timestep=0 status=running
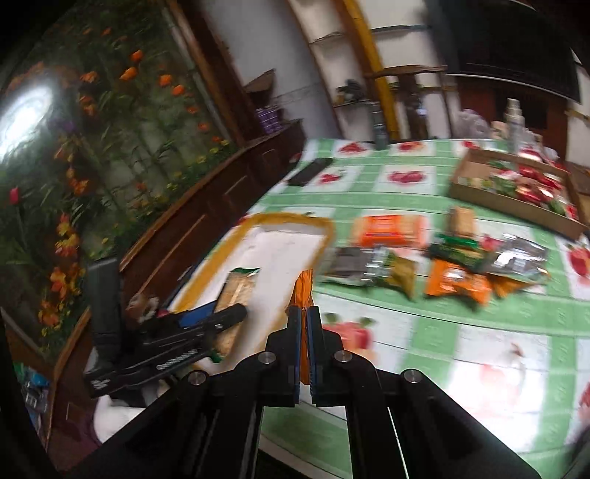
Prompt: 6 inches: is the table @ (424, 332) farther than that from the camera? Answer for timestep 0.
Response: yes

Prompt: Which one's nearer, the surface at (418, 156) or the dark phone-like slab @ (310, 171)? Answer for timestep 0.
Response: Of the surface at (418, 156) and the dark phone-like slab @ (310, 171), the lower depth value goes to the surface at (418, 156).

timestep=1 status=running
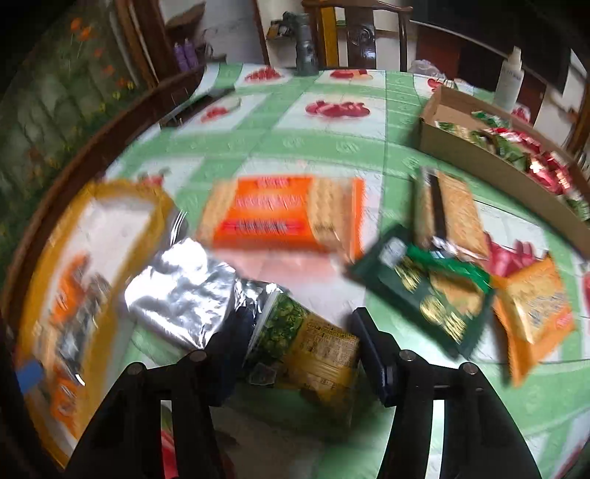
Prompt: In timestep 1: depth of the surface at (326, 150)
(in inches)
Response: The z-distance from the camera to the surface at (326, 150) is 8.1 inches.

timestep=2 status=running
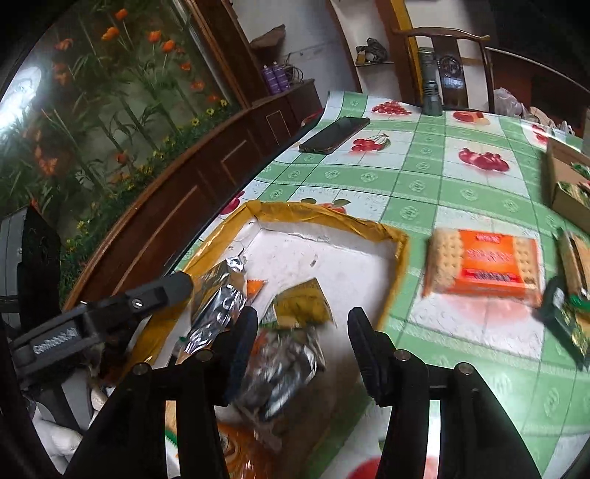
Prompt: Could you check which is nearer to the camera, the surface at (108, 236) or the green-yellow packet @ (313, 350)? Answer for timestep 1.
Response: For the surface at (108, 236) versus the green-yellow packet @ (313, 350), closer to the camera is the green-yellow packet @ (313, 350).

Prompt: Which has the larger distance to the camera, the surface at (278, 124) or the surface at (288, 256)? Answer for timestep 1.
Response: From the camera's viewpoint, the farther of the surface at (278, 124) and the surface at (288, 256) is the surface at (278, 124).

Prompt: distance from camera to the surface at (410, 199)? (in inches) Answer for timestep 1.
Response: By my estimate, the surface at (410, 199) is 6.5 inches from the camera.

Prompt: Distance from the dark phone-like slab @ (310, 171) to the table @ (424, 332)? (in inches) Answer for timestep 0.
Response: The real-world distance between the table @ (424, 332) and the dark phone-like slab @ (310, 171) is approximately 20.9 inches.

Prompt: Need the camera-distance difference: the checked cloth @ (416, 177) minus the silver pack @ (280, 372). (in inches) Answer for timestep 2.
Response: The checked cloth @ (416, 177) is more remote from the camera than the silver pack @ (280, 372) by 4.5 inches.

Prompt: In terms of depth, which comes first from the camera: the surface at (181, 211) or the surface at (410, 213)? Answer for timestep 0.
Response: Between the surface at (410, 213) and the surface at (181, 211), the nearer to the camera turns out to be the surface at (410, 213).

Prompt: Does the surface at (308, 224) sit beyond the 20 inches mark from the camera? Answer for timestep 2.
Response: no

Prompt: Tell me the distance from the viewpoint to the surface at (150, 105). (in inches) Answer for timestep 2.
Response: The surface at (150, 105) has a depth from the camera of 28.1 inches.

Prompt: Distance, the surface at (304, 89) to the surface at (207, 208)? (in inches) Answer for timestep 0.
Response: Measured in 3D, the distance from the surface at (304, 89) to the surface at (207, 208) is 48.0 inches.

